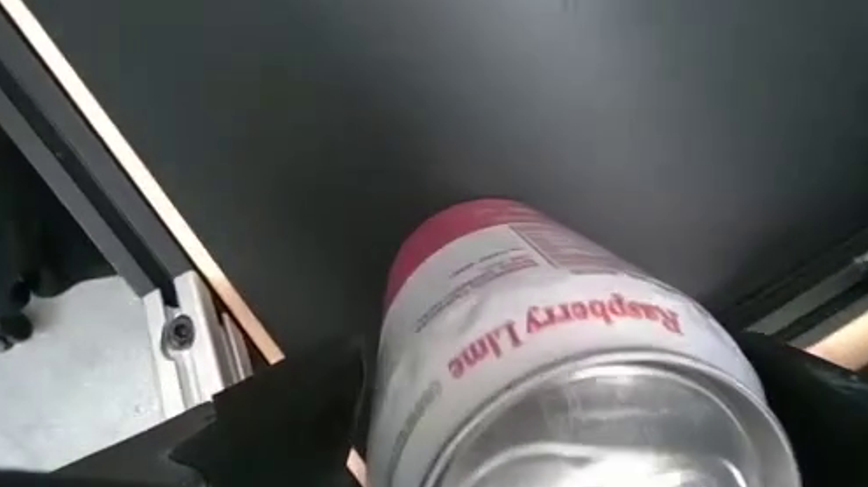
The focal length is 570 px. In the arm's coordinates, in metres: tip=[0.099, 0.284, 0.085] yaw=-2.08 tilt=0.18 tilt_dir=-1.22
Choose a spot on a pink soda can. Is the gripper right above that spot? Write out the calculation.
Pink soda can: pixel (535, 361)
Where the gripper would land: (544, 355)
Offset right in the image ≈ -0.010 m
Offset up in the image ≈ 0.016 m
Image right, in the arm's axes = (cos(yaw), sin(yaw)) = (cos(-2.08), sin(-2.08)) = (-0.487, -0.873)
Image up, in the arm's axes = (-sin(yaw), cos(yaw)) = (0.873, -0.487)
Move = offset right · image right + offset up · image up = -0.010 · (-0.487, -0.873) + 0.016 · (0.873, -0.487) = (0.019, 0.001) m
Target = tip + move = (0.099, 0.284) + (0.019, 0.001) = (0.118, 0.285) m
Distance to move = √(0.019² + 0.001²) = 0.019 m
Lined up (within 0.02 m)? 0.019 < 0.02, so yes
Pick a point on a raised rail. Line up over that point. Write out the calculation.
Raised rail: pixel (81, 134)
Where the gripper would land: (544, 355)
Offset right in the image ≈ -0.122 m
Offset up in the image ≈ 0.042 m
Image right, in the arm's axes = (cos(yaw), sin(yaw)) = (cos(-2.08), sin(-2.08)) = (-0.487, -0.873)
Image up, in the arm's axes = (-sin(yaw), cos(yaw)) = (0.873, -0.487)
Move = offset right · image right + offset up · image up = -0.122 · (-0.487, -0.873) + 0.042 · (0.873, -0.487) = (0.096, 0.086) m
Target = tip + move = (0.099, 0.284) + (0.096, 0.086) = (0.195, 0.370) m
Distance to move = √(0.096² + 0.086²) = 0.129 m
Lined up already (within 0.02 m)? 0.129 ≥ 0.02, so no
